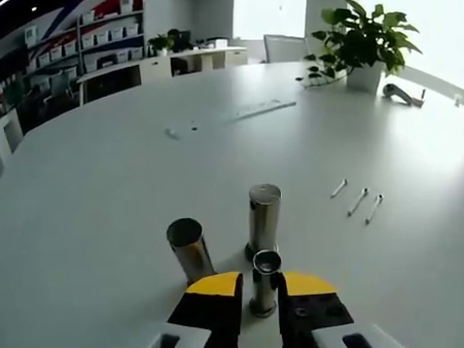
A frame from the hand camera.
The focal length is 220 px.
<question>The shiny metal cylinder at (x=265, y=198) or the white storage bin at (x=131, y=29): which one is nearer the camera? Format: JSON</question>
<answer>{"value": "shiny metal cylinder"}</answer>
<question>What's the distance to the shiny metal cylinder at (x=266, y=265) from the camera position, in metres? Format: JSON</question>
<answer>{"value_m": 0.093}</answer>
